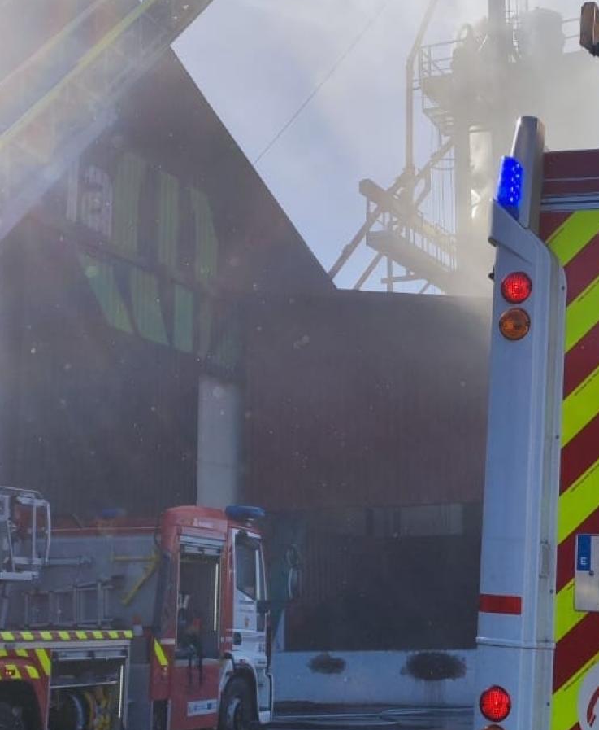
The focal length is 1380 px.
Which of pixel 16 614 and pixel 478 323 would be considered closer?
pixel 16 614

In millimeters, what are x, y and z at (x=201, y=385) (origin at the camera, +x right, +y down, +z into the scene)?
(-1851, 388, 26687)

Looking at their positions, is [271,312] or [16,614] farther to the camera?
[271,312]

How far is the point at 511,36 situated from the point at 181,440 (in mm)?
18981

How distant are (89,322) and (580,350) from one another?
17.8 meters

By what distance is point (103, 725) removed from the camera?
12.8m

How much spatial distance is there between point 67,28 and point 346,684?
12.2 metres

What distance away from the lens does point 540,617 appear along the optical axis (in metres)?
4.36

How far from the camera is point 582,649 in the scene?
4.37 meters

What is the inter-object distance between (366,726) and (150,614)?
7317 millimetres

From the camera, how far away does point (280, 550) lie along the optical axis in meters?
27.4

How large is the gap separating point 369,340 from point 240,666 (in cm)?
1359

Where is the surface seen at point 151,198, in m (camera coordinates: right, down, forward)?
(-2.60, -2.96, 24.69)

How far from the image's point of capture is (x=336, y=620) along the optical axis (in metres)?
27.2

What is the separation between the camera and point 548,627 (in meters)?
4.38

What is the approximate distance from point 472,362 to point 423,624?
17.7 ft

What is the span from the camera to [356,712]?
22.9 meters

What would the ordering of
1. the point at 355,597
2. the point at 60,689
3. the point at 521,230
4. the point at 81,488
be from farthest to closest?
the point at 355,597 > the point at 81,488 > the point at 60,689 > the point at 521,230

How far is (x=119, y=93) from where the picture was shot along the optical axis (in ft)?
64.5

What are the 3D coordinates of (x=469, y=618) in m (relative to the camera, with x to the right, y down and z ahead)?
(3.30, 4.91, 26.59)

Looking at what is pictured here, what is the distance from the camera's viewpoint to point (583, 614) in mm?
4385

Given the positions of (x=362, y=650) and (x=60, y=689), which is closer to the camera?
(x=60, y=689)

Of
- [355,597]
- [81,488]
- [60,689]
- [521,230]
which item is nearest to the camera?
[521,230]
